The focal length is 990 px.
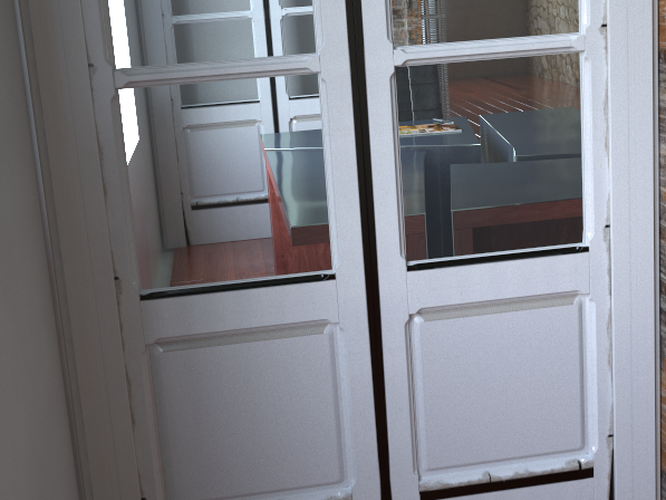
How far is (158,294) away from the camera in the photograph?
2.03 metres

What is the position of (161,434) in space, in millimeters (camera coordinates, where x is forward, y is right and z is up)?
(2121, -360, -385)

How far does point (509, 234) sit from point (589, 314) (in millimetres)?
261

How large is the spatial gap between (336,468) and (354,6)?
988 mm

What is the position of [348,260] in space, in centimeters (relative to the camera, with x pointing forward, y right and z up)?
(205, 3, -2)

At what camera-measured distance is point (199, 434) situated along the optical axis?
6.97 feet

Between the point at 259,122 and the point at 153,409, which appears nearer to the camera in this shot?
the point at 259,122

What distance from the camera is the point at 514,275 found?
6.91 feet

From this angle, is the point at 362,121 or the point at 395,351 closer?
the point at 362,121

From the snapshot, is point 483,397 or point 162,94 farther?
point 483,397

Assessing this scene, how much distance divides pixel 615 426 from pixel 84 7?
56.6 inches

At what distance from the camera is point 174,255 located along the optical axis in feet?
6.63

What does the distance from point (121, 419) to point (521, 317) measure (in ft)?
2.85

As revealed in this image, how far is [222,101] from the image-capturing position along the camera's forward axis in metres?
1.95

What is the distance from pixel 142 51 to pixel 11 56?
0.25 metres

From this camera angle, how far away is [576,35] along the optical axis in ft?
6.56

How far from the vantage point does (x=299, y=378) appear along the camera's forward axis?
2.12 metres

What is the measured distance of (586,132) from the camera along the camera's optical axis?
205 centimetres

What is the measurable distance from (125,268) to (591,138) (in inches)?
39.3

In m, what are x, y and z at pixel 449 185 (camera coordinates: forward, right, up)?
(2.05, 0.24, 0.13)

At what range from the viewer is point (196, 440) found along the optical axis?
83.8 inches
